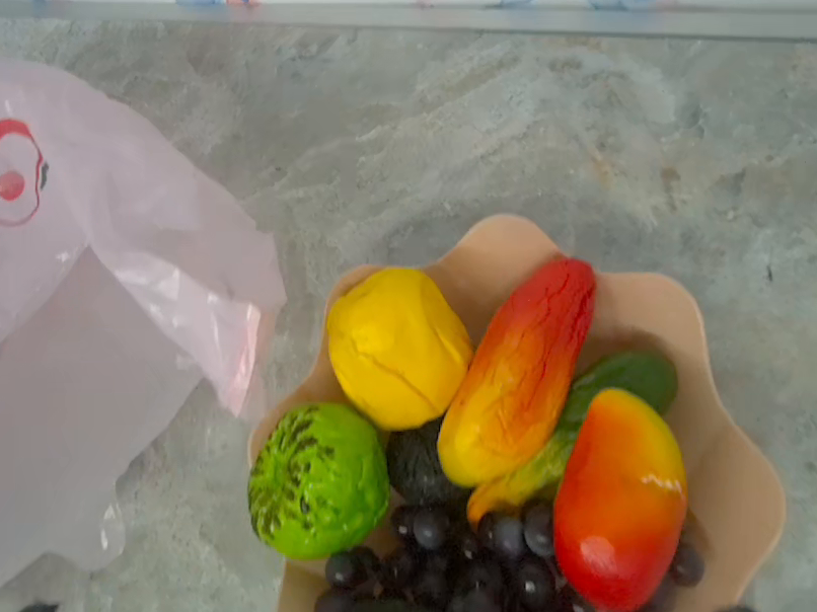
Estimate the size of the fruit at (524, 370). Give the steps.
True size ≈ 12.2 cm
Opposite edges: (468, 485), (578, 260)
Size in pixels = √((578 - 468)² + (485 - 260)²) = 250 px
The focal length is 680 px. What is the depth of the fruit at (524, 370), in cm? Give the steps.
Distance = focal length × true size / size in pixels = 680 × 12.2 / 250 = 33.2 cm
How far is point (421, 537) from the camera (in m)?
0.347
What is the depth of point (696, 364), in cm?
34.0
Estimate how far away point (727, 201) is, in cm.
42.9
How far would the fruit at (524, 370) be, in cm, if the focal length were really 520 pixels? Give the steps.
Distance = focal length × true size / size in pixels = 520 × 12.2 / 250 = 25.4 cm
